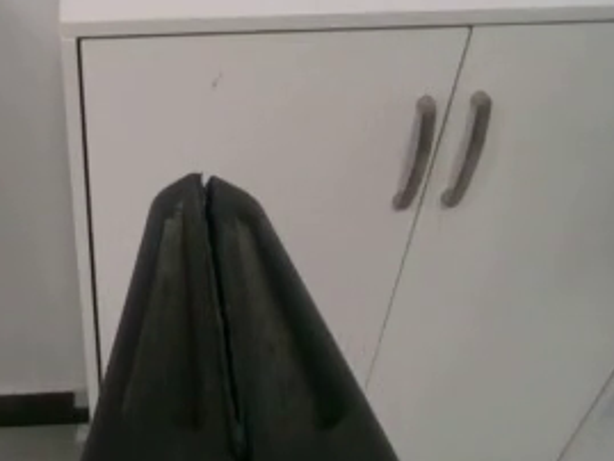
From the camera's viewpoint, the farther of the surface at (505, 329) and the cabinet seen at (286, 133) is the surface at (505, 329).
The surface at (526, 149) lies at roughly 22.2 inches from the camera.
The surface at (293, 126) lies at roughly 19.9 inches from the camera.
For the surface at (174, 74) versus the surface at (448, 103), the deeper object is the surface at (448, 103).
Going straight from the surface at (526, 149) to the surface at (293, 126) covers 6.5 inches.
Straight-line distance, the cabinet seen at (286, 133) to the surface at (448, 103): 4.1 inches.
The camera's distance to the surface at (288, 135) comes out to 20.0 inches.
